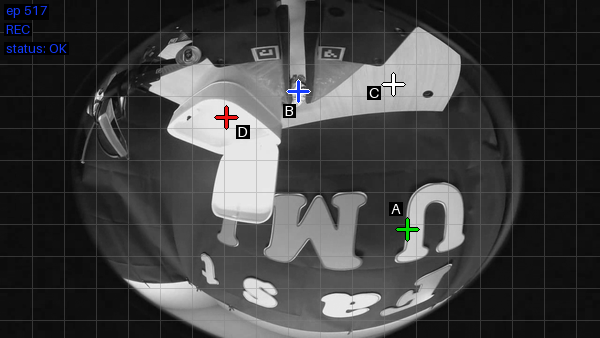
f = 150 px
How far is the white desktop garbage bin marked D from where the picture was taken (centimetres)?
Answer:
About 36.8 cm
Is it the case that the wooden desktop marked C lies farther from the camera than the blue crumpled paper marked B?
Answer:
Yes
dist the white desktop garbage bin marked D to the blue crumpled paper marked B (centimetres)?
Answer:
About 33.2 cm
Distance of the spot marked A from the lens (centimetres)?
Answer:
About 33.4 cm
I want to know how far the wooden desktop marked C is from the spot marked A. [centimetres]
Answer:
About 55.6 cm
